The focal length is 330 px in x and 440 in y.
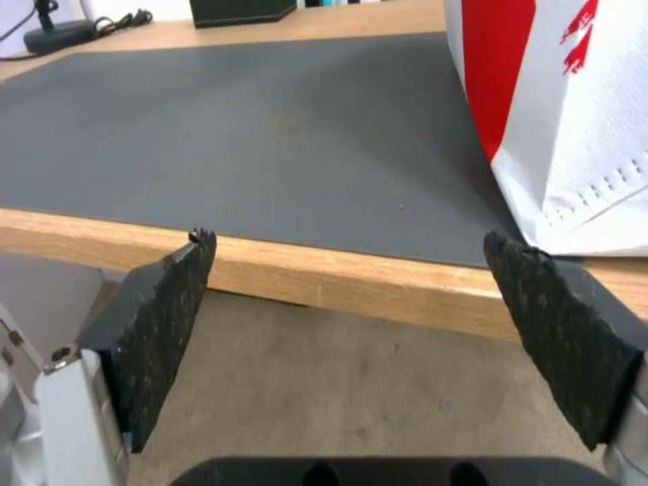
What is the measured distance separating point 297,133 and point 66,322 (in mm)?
1288

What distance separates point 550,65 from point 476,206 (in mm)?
72

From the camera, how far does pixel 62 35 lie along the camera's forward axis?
0.734 metres

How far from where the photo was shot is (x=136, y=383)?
78mm

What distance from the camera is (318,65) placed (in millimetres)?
441

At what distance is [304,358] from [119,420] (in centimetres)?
107.2

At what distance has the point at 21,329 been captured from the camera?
0.999 metres

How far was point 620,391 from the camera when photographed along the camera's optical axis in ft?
0.241

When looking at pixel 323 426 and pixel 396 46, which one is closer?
pixel 396 46

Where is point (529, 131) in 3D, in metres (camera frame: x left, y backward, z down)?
(-0.109, -0.173, -0.044)

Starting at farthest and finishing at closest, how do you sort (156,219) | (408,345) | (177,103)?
(408,345)
(177,103)
(156,219)

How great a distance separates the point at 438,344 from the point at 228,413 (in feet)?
2.283

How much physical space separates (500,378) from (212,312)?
1031 mm

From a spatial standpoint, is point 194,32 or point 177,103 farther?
point 194,32

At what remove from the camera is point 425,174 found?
0.787ft

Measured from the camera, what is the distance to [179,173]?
28.7cm

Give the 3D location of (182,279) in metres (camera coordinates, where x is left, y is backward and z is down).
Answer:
(0.044, -0.102, 0.009)

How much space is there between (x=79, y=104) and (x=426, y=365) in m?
0.988

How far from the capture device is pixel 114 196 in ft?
0.911

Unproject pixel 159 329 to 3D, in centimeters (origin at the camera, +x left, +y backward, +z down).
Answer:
(4.5, -8.9, 1.8)

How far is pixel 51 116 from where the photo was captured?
0.432 metres

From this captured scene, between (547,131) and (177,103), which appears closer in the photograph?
(547,131)

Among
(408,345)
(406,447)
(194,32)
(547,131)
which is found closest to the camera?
(547,131)
